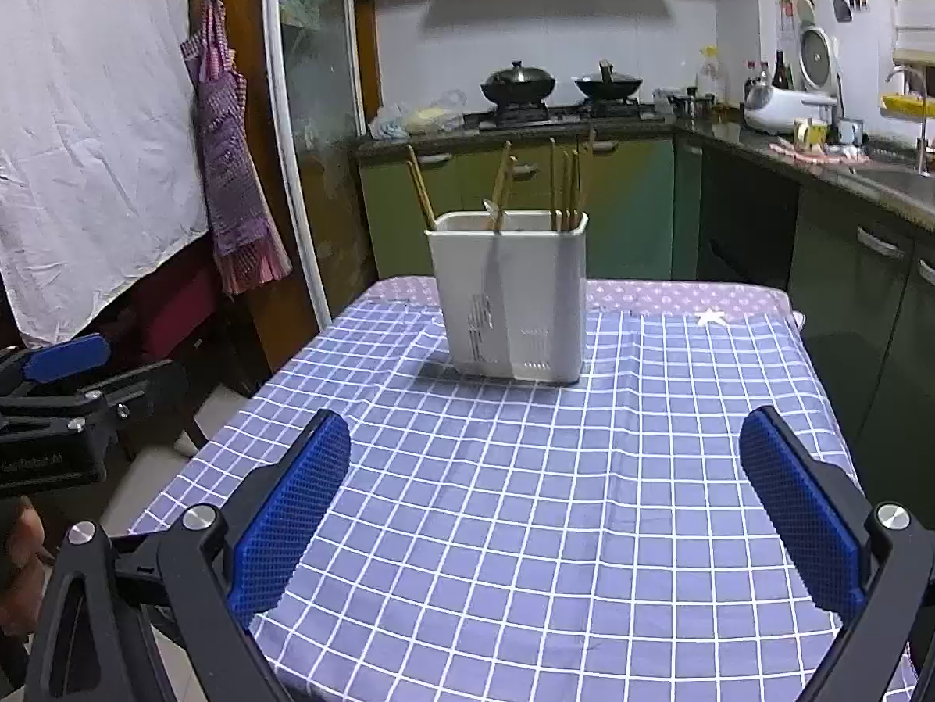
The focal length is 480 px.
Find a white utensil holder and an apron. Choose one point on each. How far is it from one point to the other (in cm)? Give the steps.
White utensil holder: at (510, 293), depth ~ 44.1 cm
Apron: at (231, 159), depth ~ 113.2 cm
Difference across the image ~ 92.1 cm
Depth difference = 113.2 - 44.1 = 69.1 cm
Total distance = sqrt(difference across the image**2 + depth difference**2) = sqrt(92.1**2 + 69.1**2) = 115.1 cm
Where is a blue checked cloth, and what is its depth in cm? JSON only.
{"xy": [544, 510], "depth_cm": 32.9}
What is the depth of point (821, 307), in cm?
99.2
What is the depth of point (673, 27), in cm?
216.1
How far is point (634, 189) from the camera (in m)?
1.935
